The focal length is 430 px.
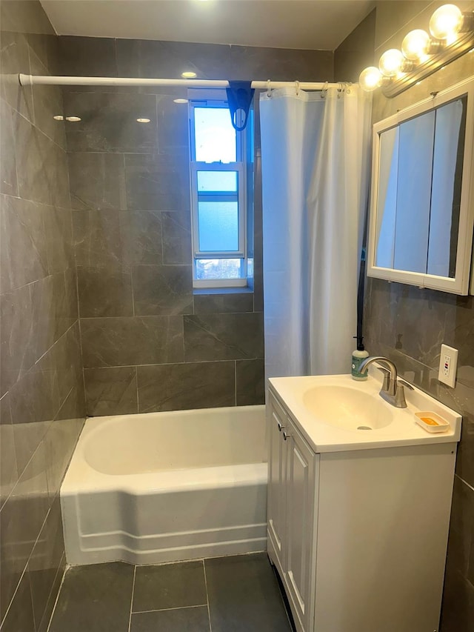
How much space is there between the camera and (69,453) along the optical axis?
218 centimetres

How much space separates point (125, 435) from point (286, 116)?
197cm

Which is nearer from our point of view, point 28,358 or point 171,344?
point 28,358

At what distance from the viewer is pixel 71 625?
5.51 ft

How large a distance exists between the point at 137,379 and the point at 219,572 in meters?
1.16

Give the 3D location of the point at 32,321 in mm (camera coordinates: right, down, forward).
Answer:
(-769, 20, 1622)

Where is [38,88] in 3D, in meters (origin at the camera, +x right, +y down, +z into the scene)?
(-0.84, -0.96, 1.82)

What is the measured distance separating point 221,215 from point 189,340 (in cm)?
81

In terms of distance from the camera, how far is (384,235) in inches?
70.8

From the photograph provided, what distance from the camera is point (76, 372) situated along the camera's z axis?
7.84ft

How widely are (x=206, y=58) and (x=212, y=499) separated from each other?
7.52 ft

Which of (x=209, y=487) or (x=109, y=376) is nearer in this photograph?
(x=209, y=487)

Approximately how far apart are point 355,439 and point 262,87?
4.77ft

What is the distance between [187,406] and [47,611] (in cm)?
127

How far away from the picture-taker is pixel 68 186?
2.36 m

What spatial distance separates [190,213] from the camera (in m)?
2.50

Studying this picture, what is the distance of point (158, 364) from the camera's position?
264cm

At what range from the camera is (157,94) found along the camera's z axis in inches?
92.6

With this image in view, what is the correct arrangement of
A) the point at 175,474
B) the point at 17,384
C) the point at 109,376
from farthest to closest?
the point at 109,376
the point at 175,474
the point at 17,384

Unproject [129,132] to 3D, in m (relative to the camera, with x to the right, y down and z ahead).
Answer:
(-0.59, -1.01, 2.37)

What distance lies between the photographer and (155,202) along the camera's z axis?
2449mm

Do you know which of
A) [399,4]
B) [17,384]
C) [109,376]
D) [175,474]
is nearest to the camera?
[17,384]

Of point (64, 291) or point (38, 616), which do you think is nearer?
point (38, 616)
